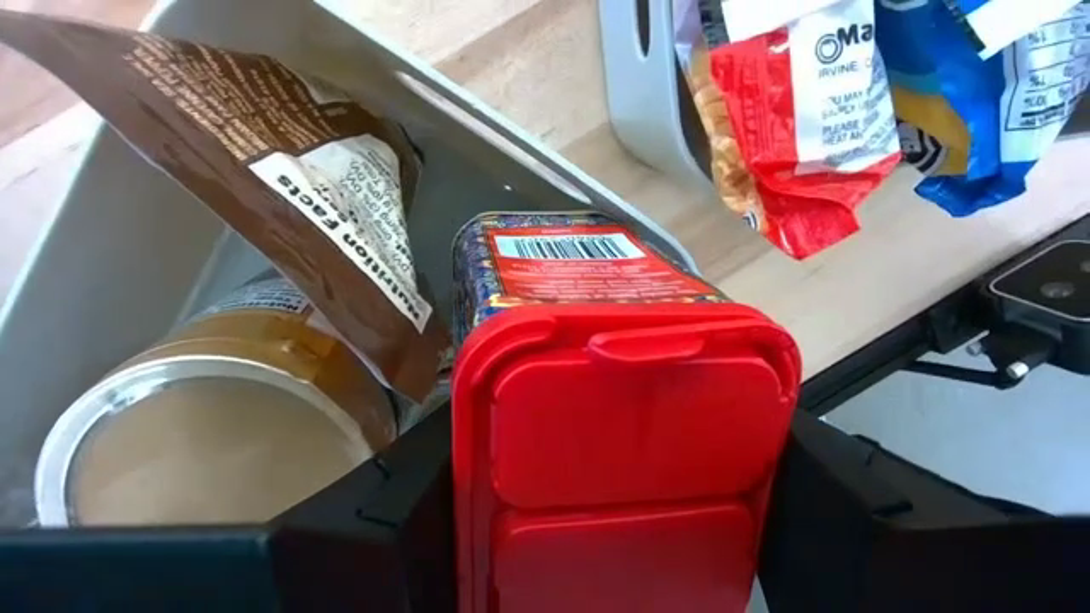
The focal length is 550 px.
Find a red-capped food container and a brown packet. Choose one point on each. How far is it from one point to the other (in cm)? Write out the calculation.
Red-capped food container: pixel (625, 399), depth: about 6.7 cm
Brown packet: pixel (195, 118), depth: about 8.1 cm
Offset across the image: about 7.3 cm
Depth offset = 8.1 - 6.7 = 1.4 cm
Total distance = sqrt(offset across the image^2 + depth offset^2) = sqrt(7.3^2 + 1.4^2) = 7.4 cm
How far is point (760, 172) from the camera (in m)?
0.10
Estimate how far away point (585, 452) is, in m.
0.07
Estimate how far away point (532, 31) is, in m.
0.19
